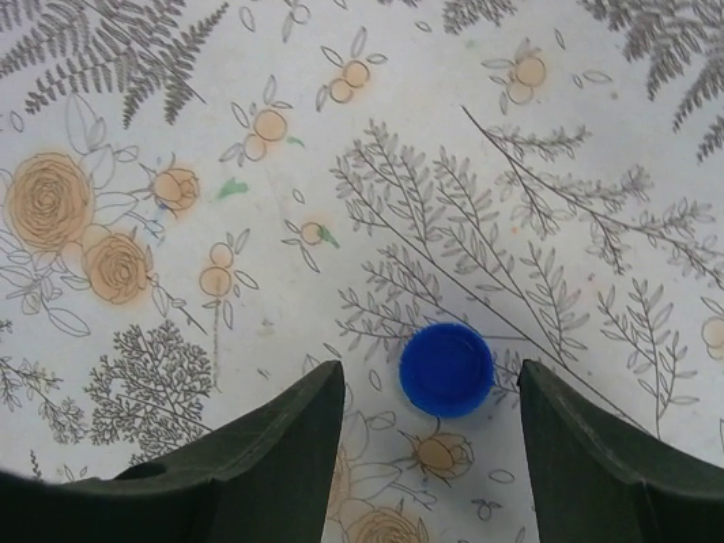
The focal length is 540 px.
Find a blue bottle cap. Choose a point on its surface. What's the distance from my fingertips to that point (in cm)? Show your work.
Where the fingertips would meet: at (431, 374), depth ≈ 14.9 cm
Blue bottle cap: at (445, 364), depth ≈ 17.7 cm
Ahead = object depth - fingertip depth = 17.7 - 14.9 = 2.8 cm
Right of the fingertips ≈ 0.5 cm
Down from the fingertips ≈ 0.0 cm
Distance = √(ahead² + right² + down²) = √(2.8² + 0.5² + 0.0²) = 2.8 cm
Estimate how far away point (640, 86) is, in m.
0.17
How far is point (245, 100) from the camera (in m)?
0.20
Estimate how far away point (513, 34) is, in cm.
18.0
